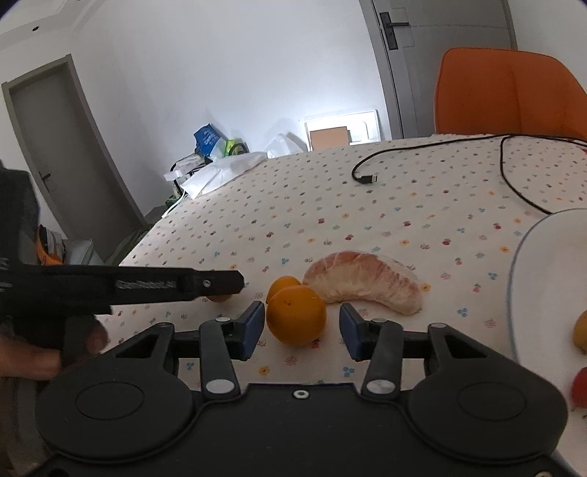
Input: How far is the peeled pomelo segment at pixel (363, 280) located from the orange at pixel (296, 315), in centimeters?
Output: ~5 cm
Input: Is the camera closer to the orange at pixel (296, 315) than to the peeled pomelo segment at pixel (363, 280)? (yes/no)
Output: yes
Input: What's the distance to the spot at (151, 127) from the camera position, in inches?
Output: ~77 in
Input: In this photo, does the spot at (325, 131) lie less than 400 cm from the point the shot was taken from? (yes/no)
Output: yes
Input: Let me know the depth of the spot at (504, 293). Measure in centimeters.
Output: ~15 cm
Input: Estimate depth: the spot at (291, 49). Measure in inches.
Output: ~53 in
